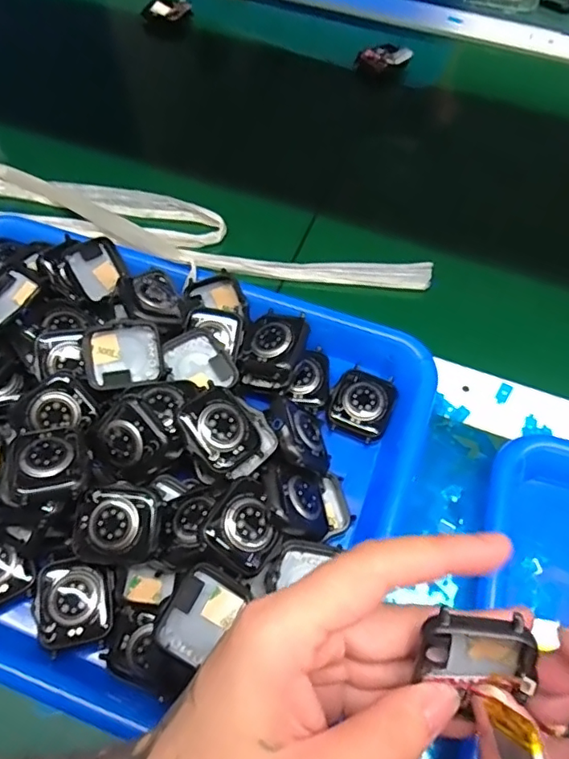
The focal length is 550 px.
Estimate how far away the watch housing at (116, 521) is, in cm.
27.4
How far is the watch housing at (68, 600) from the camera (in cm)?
27.5
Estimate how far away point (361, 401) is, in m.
0.337
